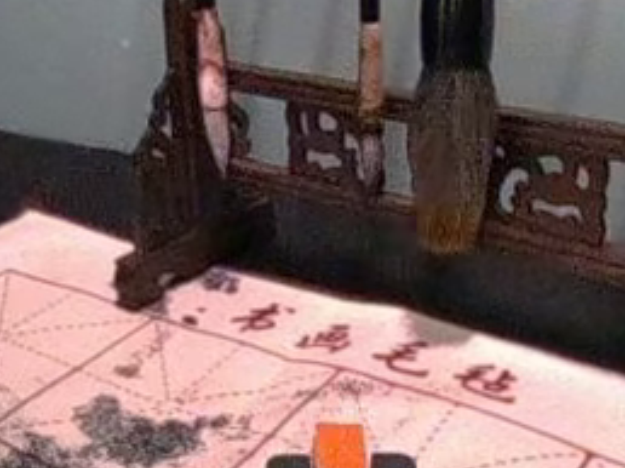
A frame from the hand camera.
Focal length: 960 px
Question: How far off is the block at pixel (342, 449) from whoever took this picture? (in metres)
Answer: 0.156 m.

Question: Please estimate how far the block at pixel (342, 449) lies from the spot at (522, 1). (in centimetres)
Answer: 35.5 cm.

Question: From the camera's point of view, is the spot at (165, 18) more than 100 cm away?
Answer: No.

